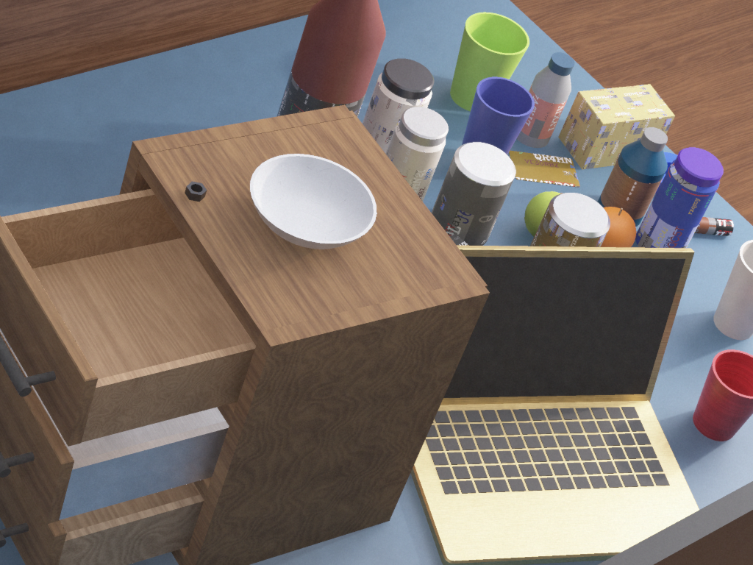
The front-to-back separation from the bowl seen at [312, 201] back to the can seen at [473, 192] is 0.5 m.
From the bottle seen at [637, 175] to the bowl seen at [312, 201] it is 0.7 m.
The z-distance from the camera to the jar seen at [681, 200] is 2.3 m.
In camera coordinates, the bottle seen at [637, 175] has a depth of 2.4 m.
